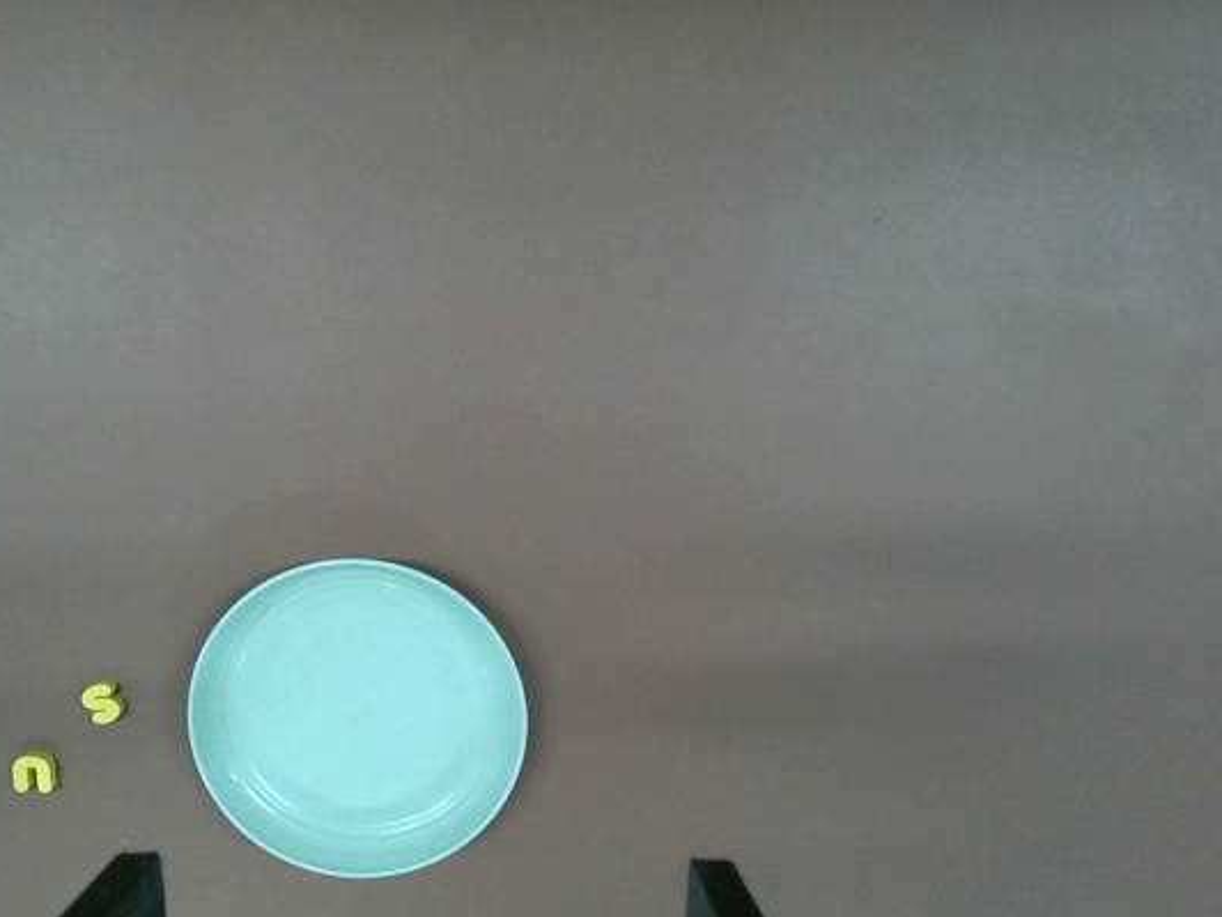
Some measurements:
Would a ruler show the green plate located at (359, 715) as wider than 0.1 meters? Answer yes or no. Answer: Yes.
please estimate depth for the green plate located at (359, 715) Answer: ~21.3 inches.
